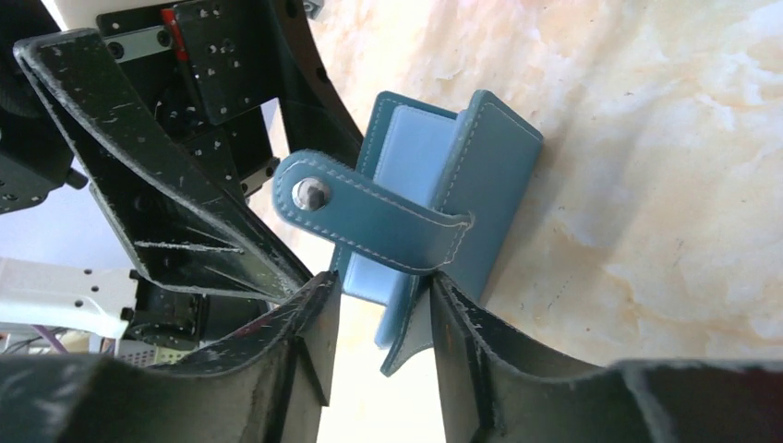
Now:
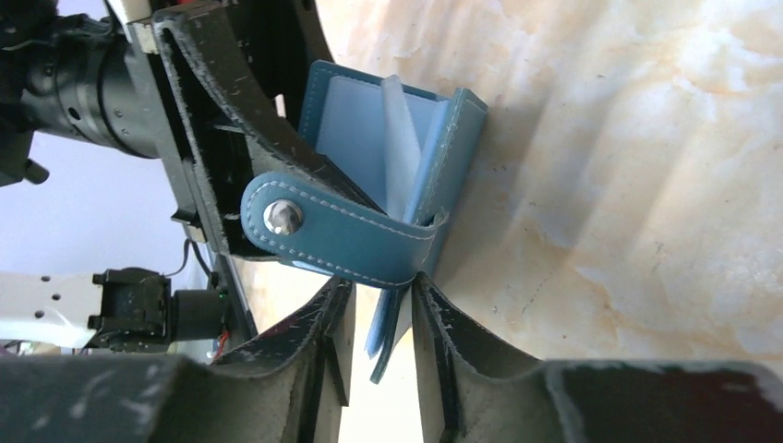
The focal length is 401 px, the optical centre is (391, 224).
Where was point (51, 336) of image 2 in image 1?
[90, 325]
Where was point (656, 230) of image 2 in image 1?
[677, 228]
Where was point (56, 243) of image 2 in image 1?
[101, 241]
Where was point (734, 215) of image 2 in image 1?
[750, 213]
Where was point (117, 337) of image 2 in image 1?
[150, 329]
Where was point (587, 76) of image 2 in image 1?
[617, 93]
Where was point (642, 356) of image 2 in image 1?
[662, 345]
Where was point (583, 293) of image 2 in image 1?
[607, 288]
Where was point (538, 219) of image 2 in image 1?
[567, 221]
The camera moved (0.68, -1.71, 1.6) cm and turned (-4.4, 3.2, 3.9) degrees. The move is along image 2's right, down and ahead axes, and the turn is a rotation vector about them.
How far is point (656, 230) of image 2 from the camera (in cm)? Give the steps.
Match in image 1: (677, 228)
Lens distortion: small
With the camera's turn undone = (677, 228) rotated by (4.4, -3.2, -3.9) degrees = (644, 180)
Parallax in y = 180 − 230 = -50 px
Pixels from centre = 180 − 224 = -44 px
Depth = (focal length × move down − pixels from centre × move ahead) / parallax = (401 × (-1.71) − (-44) × 1.6) / (-50) = (-685.71 − (-70.4)) / (-50) = -615.31 / (-50) = 12.3 cm
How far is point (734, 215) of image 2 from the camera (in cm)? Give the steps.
Match in image 1: (750, 213)
Lens distortion: small
With the camera's turn undone = (750, 213) rotated by (4.4, -3.2, -3.9) degrees = (711, 161)
Parallax in y = 161 − 215 = -54 px
Pixels from centre = 161 − 224 = -63 px
Depth = (focal length × move down − pixels from centre × move ahead) / parallax = (401 × (-1.71) − (-63) × 1.6) / (-54) = (-685.71 − (-100.8)) / (-54) = -584.91 / (-54) = 10.8 cm
